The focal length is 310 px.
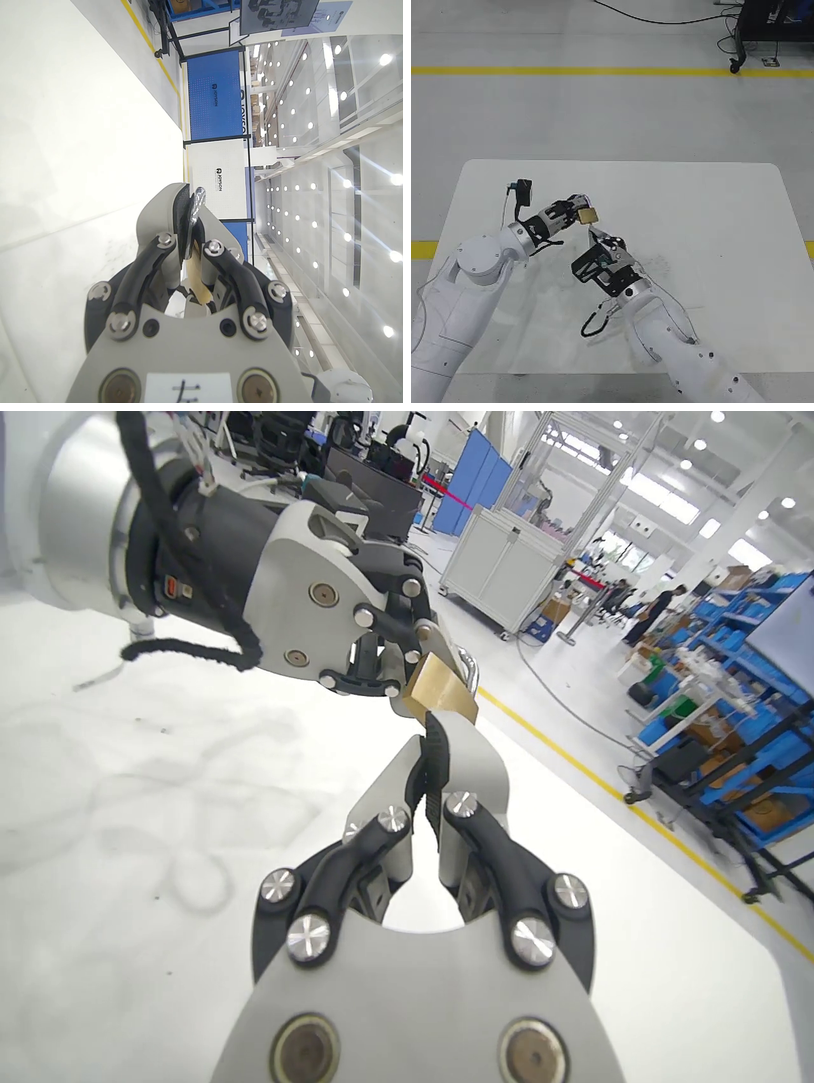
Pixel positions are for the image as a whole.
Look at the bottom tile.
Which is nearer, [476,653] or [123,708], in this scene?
[123,708]

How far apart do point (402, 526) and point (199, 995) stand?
457.0cm

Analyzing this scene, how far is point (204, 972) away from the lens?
0.162 meters

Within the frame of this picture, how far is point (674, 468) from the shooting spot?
4.854 meters

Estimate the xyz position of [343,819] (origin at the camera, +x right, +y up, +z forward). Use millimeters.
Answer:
(-60, -79, 266)

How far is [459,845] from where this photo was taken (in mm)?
87

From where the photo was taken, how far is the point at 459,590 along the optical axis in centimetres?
309.9

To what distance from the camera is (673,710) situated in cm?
255.6

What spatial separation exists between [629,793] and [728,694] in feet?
3.523

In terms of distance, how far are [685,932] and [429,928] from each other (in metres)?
0.340

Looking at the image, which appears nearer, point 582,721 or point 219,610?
point 219,610

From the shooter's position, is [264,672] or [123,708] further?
[264,672]

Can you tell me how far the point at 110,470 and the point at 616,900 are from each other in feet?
1.619

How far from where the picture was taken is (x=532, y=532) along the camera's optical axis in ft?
8.506

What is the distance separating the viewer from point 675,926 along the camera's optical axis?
338mm

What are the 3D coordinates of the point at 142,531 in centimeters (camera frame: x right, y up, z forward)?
(-9.3, 6.8, 9.5)

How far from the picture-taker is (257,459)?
3.388 metres
